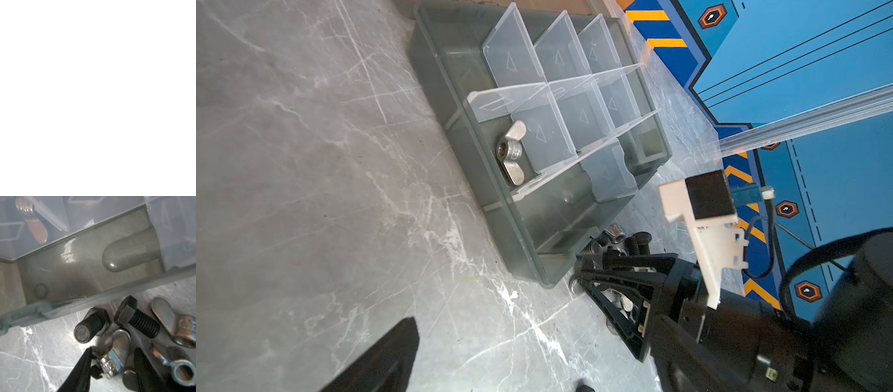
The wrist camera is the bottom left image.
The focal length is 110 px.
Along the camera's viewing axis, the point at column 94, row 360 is 10.1 cm out.
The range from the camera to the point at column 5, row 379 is 14.5 cm.
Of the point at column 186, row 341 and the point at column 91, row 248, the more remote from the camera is the point at column 91, row 248.
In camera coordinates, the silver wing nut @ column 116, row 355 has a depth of 8.7 cm.
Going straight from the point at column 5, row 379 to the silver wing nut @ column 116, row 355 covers 14.0 cm.
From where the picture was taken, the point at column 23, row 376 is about 13.6 cm away.
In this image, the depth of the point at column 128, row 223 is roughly 9.3 cm.
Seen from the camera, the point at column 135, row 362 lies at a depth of 9.1 cm.
